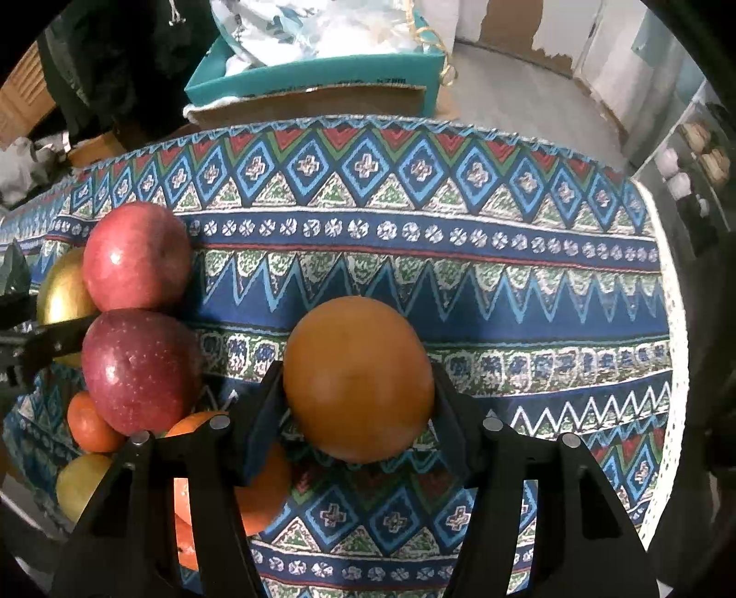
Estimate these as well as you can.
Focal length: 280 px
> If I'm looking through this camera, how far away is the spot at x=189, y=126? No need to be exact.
approximately 53cm
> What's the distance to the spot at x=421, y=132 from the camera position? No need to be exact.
approximately 16cm
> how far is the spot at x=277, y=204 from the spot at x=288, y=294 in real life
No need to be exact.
approximately 6cm
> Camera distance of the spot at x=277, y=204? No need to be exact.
approximately 17cm
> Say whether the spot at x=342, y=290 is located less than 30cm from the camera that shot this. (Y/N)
Y
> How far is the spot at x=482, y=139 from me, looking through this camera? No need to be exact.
approximately 16cm
